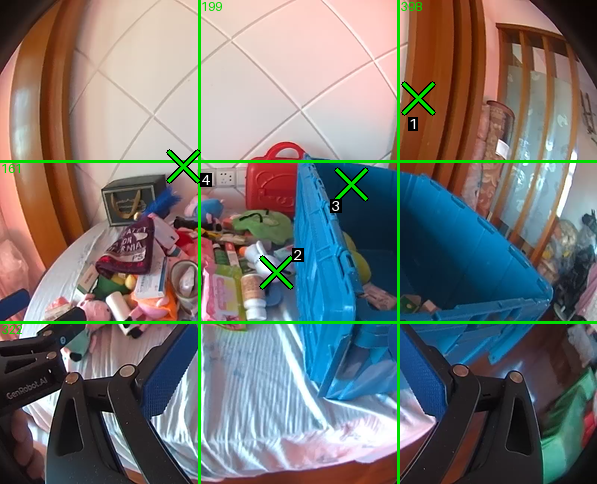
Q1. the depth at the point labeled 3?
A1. 65.6 cm

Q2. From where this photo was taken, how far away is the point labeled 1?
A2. 70.2 cm

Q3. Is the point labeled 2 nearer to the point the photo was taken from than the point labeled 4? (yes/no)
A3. Yes

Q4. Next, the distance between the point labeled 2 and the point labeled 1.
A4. 91.9 cm

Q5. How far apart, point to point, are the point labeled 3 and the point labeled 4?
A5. 66.1 cm

